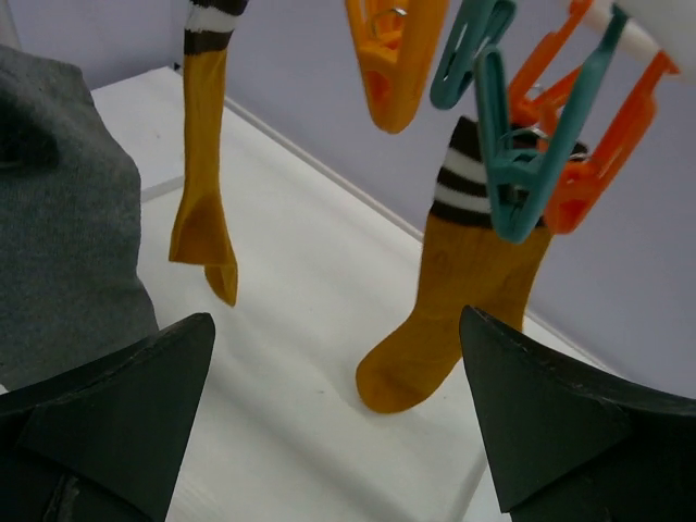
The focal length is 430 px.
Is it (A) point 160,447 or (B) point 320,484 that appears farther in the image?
(B) point 320,484

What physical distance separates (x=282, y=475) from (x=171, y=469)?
0.986 ft

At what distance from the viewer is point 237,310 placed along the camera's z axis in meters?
0.473

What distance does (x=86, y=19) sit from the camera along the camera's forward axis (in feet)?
1.920

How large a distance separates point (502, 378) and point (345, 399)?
14.15 inches

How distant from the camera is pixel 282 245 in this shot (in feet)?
1.799

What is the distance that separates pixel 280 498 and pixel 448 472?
170 millimetres

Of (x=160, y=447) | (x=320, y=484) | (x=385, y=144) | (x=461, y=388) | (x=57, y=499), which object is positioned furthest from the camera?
(x=385, y=144)

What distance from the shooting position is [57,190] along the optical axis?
0.577ft

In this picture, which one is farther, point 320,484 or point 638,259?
point 638,259

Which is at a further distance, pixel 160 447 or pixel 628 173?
pixel 628 173

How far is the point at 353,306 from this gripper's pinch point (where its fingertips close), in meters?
0.375

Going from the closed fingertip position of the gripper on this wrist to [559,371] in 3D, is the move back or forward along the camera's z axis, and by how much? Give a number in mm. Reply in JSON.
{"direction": "back", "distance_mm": 60}

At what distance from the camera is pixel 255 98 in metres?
0.678

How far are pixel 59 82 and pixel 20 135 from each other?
42mm

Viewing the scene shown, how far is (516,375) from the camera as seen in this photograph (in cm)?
10.0

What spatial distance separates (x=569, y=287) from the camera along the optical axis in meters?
0.573

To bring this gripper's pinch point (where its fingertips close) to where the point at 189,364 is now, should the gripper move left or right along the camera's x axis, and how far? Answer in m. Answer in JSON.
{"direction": "left", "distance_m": 0.043}

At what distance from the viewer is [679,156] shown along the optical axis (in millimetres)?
423

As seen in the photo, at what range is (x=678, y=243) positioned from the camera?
0.470m

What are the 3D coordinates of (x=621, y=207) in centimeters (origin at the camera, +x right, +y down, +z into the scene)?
(30.7, -6.4, 48.1)

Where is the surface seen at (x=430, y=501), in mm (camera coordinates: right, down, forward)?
(76, 227, 408)

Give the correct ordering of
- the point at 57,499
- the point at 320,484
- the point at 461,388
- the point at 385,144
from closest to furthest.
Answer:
the point at 57,499 → the point at 320,484 → the point at 461,388 → the point at 385,144

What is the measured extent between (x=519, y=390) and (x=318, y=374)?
14.76 inches

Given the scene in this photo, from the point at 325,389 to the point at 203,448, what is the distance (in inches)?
5.07

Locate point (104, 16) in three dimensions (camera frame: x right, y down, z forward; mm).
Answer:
(-349, -352, 605)

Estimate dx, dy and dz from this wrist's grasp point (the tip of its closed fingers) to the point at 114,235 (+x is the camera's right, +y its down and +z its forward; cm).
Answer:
(-10.8, -3.3, 5.6)
